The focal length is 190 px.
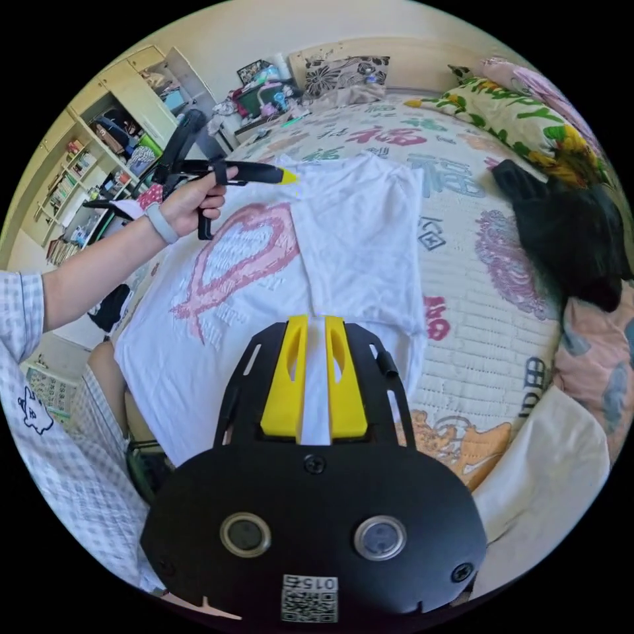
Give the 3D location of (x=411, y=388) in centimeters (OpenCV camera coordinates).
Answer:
(9.7, 6.6, 16.5)

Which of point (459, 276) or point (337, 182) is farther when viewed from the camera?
point (337, 182)

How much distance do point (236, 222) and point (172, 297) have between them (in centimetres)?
22.8

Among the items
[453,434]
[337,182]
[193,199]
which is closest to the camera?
[453,434]

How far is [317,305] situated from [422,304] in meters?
0.122

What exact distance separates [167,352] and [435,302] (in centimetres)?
45.2

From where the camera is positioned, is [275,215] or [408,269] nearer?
[408,269]

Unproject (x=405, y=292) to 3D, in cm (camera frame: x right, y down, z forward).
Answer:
(10.4, -3.4, 19.6)

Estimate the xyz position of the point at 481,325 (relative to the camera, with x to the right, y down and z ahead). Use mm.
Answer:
(185, 4, 157)

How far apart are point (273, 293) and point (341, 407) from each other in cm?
20.8

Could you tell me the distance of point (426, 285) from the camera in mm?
190

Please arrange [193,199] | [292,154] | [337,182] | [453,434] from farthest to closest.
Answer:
[292,154] > [337,182] > [193,199] > [453,434]

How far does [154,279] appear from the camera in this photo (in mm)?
449

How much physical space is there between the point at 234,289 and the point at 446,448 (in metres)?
0.348

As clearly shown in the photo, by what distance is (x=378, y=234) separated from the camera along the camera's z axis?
0.758ft

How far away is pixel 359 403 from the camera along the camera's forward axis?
0.221 ft

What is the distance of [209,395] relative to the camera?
23.2 centimetres

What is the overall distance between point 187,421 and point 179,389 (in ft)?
0.189

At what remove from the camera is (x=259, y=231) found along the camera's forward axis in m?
0.309

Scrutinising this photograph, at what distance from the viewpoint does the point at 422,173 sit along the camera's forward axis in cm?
25.0

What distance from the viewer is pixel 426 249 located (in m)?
0.203

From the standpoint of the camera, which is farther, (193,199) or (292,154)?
(292,154)

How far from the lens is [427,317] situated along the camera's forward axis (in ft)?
0.591
